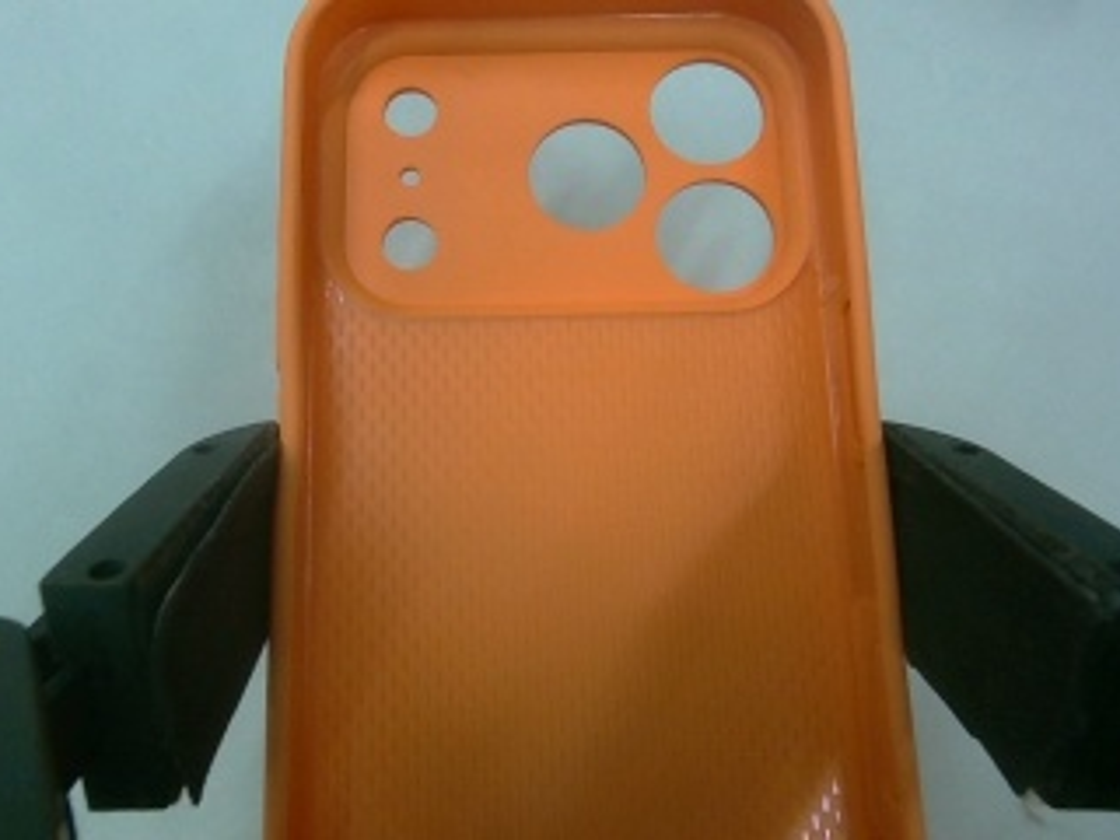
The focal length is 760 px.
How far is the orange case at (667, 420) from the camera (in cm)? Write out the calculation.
Real span: about 6.7 cm
Opposite edges: (285, 420), (876, 420)
Span in pixels = 876 - 285 = 591 px
Depth = focal length * real span / span in pixels = 760 * 6.7 / 591 = 8.6 cm
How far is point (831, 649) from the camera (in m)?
0.088
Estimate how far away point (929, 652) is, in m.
0.080
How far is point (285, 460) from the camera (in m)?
0.088
